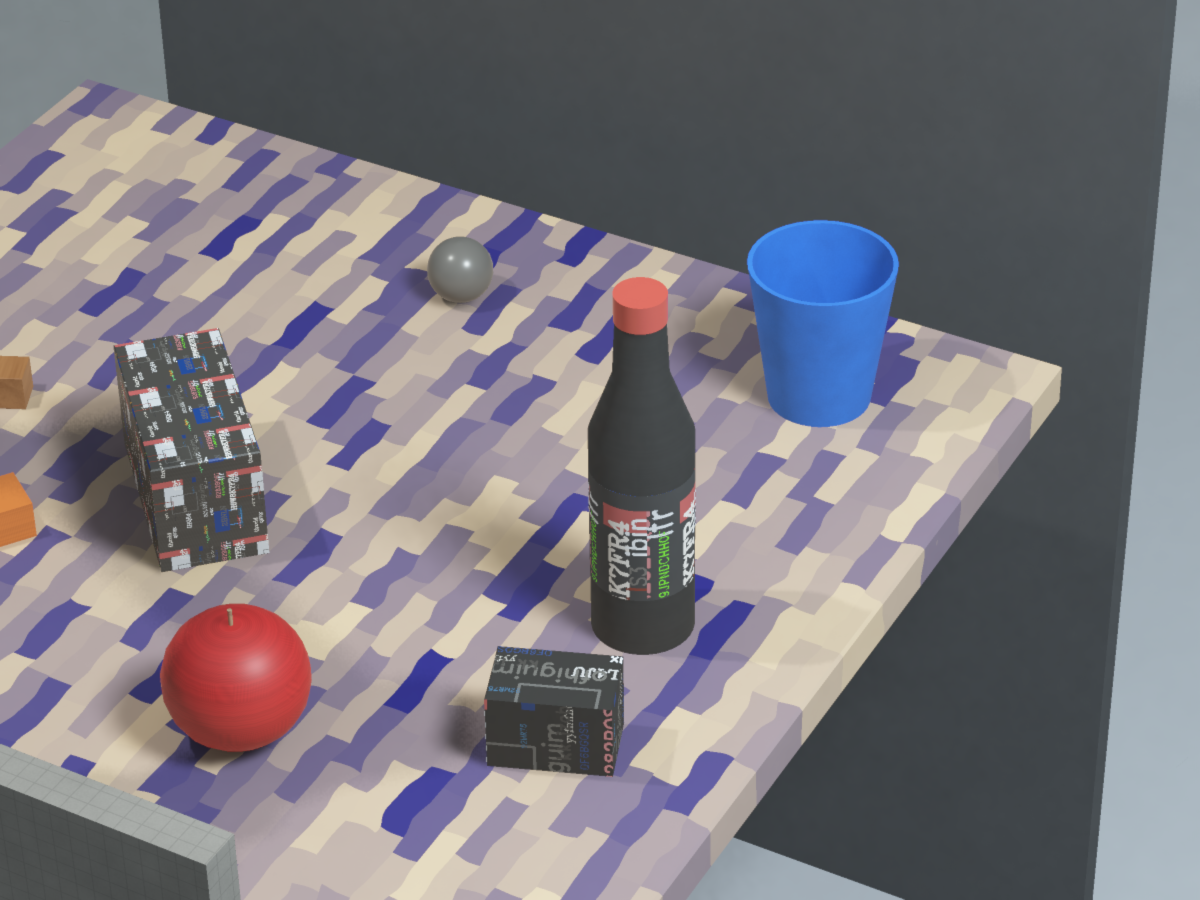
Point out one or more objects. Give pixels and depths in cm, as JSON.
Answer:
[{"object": "box", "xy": [554, 711], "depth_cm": 199.3}, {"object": "ball", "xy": [460, 269], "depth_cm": 235.0}]

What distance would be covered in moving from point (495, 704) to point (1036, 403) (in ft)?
1.55

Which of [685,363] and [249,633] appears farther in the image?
[685,363]

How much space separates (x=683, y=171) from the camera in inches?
99.35

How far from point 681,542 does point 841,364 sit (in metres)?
0.22

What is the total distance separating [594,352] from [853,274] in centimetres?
17.7

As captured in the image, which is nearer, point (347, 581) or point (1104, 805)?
point (347, 581)

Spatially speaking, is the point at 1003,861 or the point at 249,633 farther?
the point at 1003,861

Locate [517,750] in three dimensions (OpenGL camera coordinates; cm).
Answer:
(-4.5, -16.5, -201.4)

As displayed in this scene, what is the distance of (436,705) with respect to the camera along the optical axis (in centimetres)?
206.6

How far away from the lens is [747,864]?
2.85 meters

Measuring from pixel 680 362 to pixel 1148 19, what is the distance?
36.1cm

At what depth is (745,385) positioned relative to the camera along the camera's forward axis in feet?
7.56

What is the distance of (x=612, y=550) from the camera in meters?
2.06

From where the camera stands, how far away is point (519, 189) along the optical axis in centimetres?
260.8

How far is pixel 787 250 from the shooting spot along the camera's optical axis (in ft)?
7.44

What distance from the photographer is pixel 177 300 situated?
238.5cm

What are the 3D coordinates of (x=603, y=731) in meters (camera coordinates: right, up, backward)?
(0.002, -0.153, -1.996)
